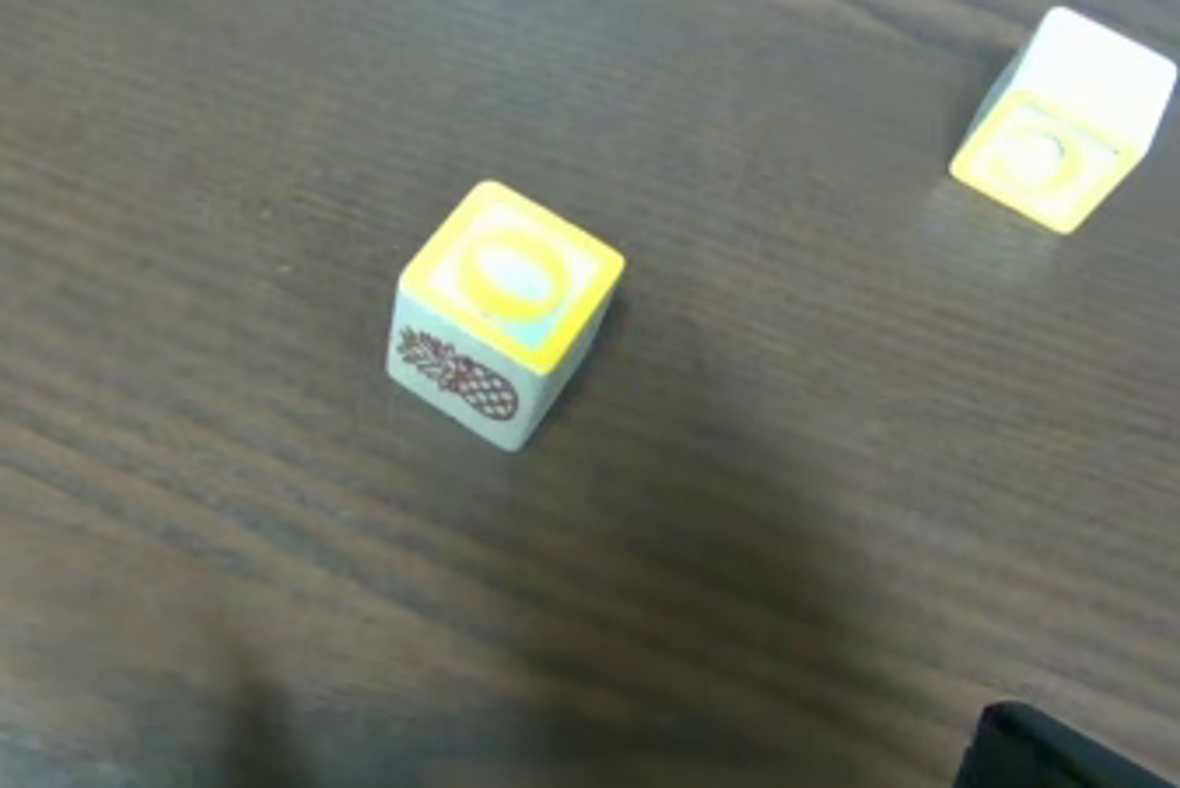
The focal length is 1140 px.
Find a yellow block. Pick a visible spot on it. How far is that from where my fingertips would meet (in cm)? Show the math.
Where the fingertips would meet: at (414, 761), depth ≈ 9.5 cm
Yellow block: at (512, 271), depth ≈ 19.3 cm
Ahead = object depth - fingertip depth = 19.3 - 9.5 = 9.8 cm
Right of the fingertips ≈ 1.6 cm
Down from the fingertips ≈ -4.8 cm
Distance = √(ahead² + right² + down²) = √(9.8² + 1.6² + (-4.8)²) = 11.0 cm
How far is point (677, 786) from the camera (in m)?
0.183
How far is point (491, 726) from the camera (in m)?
0.185
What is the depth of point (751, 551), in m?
0.205
